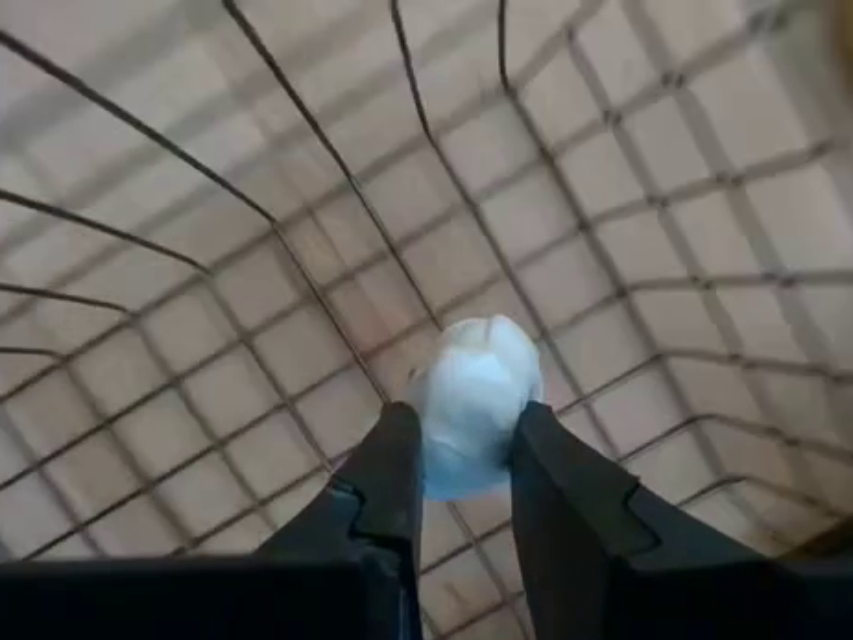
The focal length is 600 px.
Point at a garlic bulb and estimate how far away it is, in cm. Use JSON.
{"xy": [475, 404], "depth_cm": 9.4}
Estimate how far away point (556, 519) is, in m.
0.076
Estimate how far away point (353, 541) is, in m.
0.060
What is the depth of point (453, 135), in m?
0.187
